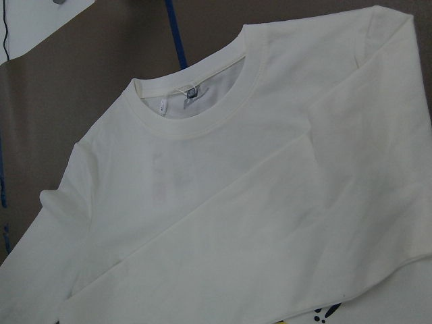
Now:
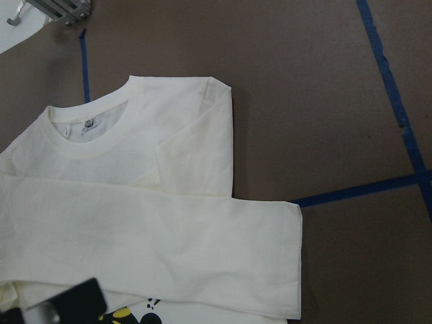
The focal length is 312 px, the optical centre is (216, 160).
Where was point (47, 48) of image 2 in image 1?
[120, 11]
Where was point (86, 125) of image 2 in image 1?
[189, 96]
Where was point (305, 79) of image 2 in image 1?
out of view
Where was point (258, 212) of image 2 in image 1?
out of view
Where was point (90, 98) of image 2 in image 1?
[188, 63]
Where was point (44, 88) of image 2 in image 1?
[123, 58]
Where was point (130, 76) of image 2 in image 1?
[244, 26]
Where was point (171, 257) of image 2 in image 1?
[349, 255]
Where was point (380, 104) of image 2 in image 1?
out of view
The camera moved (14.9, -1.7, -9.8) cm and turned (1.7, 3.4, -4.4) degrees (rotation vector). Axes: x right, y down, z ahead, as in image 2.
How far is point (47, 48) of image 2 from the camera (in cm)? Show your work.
Same point in image 1: (120, 11)
Lens distortion: small
Corrected for the turn = (120, 11) rotated by (-1.7, -3.4, 4.4) degrees = (112, 12)
Shift in x = 112 - 47 = 65 px
Pixels from centre = 112 - 216 = -104 px
Depth = (focal length * move right - pixels from centre * move ahead) / shift = (312 * 14.9 - (-104) * (-9.8)) / 65 = (4648.8 - 1019.2) / 65 = 3629.6 / 65 = 55.8 cm
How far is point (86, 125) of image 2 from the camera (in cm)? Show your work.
Same point in image 1: (189, 96)
Lens distortion: small
Corrected for the turn = (189, 96) rotated by (-1.7, -3.4, 4.4) degrees = (175, 103)
Shift in x = 175 - 86 = 89 px
Pixels from centre = 175 - 216 = -41 px
Depth = (focal length * move right - pixels from centre * move ahead) / shift = (312 * 14.9 - (-41) * (-9.8)) / 89 = (4648.8 - 401.8) / 89 = 4247 / 89 = 47.7 cm
